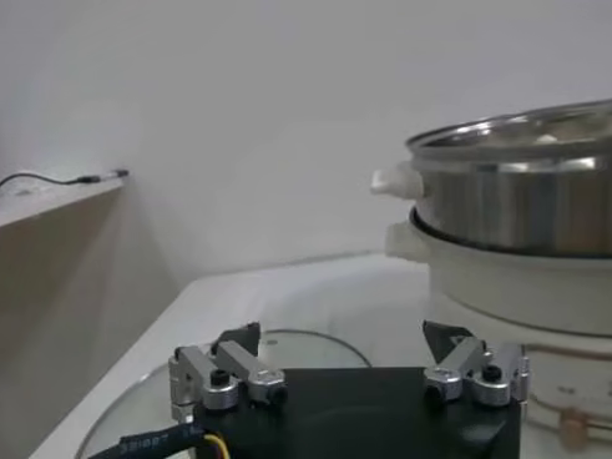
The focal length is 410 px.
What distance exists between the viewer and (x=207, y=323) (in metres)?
0.58

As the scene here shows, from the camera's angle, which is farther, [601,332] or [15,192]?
[15,192]

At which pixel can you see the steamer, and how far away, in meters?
(567, 238), 0.236 meters

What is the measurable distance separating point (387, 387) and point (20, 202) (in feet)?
2.04

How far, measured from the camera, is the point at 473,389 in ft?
0.49

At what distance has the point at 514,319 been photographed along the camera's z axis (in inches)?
10.92

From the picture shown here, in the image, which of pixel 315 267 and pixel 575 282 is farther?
pixel 315 267

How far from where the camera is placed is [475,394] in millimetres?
148

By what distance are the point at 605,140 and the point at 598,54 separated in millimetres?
526

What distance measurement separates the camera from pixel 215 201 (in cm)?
74.3

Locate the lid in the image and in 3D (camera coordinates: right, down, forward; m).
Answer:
[294,349], at (-0.012, 0.136, 0.463)

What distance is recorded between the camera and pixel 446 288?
329 mm

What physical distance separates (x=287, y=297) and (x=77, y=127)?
0.48m

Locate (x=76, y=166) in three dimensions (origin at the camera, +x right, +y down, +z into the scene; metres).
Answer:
(-0.417, -0.114, 0.758)

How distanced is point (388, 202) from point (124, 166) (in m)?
0.48

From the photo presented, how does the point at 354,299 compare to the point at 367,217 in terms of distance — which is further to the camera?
the point at 367,217

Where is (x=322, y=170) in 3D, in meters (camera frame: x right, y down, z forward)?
(0.029, -0.101, 0.705)

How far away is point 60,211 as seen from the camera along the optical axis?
2.563 ft

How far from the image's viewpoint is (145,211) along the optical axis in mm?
764
